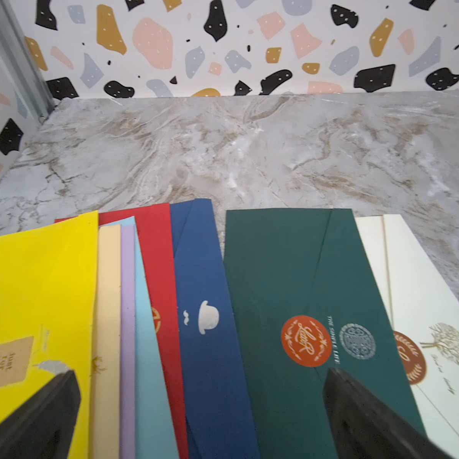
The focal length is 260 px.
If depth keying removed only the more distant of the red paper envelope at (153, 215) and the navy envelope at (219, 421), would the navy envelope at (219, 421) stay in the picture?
yes
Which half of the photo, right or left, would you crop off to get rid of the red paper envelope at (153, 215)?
left
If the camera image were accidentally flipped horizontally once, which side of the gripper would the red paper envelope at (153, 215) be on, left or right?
right
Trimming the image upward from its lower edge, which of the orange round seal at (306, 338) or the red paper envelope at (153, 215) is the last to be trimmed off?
the red paper envelope
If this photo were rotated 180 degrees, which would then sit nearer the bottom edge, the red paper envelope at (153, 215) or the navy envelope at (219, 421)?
the red paper envelope
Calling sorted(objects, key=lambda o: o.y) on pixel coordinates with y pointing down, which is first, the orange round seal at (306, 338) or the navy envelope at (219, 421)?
the orange round seal
